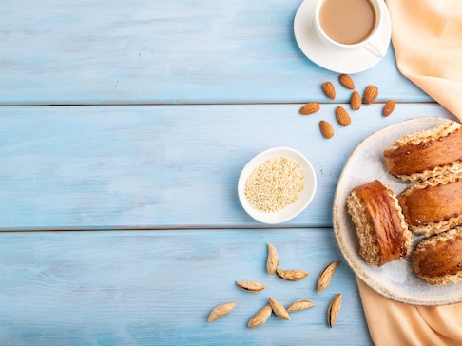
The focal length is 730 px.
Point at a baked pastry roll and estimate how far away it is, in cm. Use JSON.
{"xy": [430, 152], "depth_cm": 81.9}
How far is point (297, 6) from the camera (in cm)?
91.6
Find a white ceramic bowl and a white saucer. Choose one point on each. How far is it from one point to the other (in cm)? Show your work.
White ceramic bowl: at (288, 208), depth: about 85.8 cm
White saucer: at (328, 51), depth: about 87.9 cm
Difference across the image: about 19.5 cm
Depth difference = 87.9 - 85.8 = 2.1 cm
Straight-line distance = sqrt(difference across the image^2 + depth difference^2) = sqrt(19.5^2 + 2.1^2) = 19.6 cm
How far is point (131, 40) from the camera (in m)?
0.914
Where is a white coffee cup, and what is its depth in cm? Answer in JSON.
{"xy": [351, 16], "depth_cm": 86.3}
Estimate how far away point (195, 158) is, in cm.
89.1
